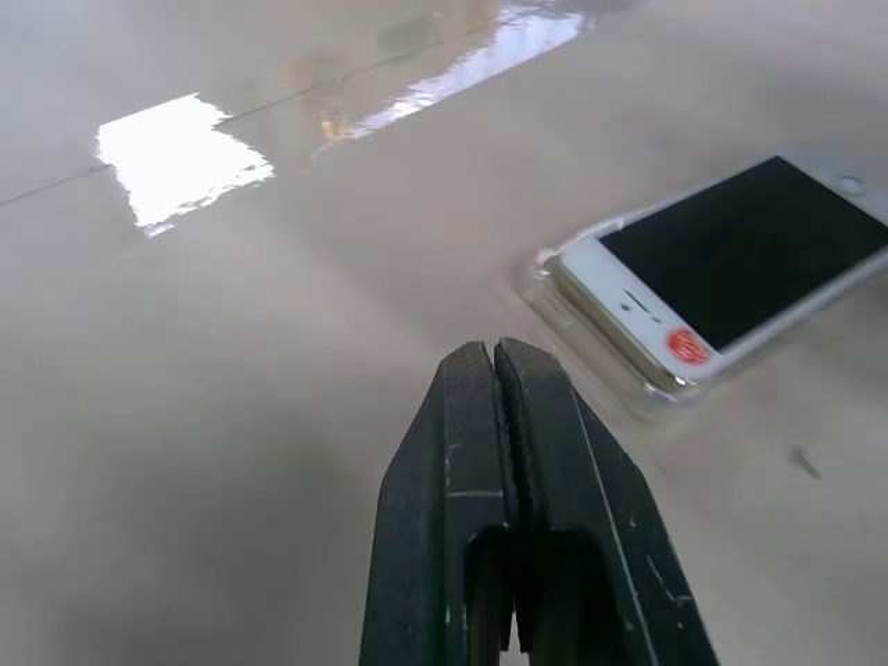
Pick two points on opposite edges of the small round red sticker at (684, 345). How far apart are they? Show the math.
True span ≈ 1.2 cm
Opposite edges: (671, 331), (702, 363)
Span in the image = √((702 − 671)² + (363 − 331)²) = 45 px
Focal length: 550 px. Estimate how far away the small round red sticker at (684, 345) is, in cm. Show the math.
Depth = focal length × true span / span in the image = 550 × 1.2 / 45 = 14.7 cm
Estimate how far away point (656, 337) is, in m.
0.148
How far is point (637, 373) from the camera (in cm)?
14.9
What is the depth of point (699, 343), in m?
0.147
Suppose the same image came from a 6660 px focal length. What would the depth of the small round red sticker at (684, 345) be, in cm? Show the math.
Depth = focal length × true span / span in the image = 6660 × 1.2 / 45 = 177.6 cm
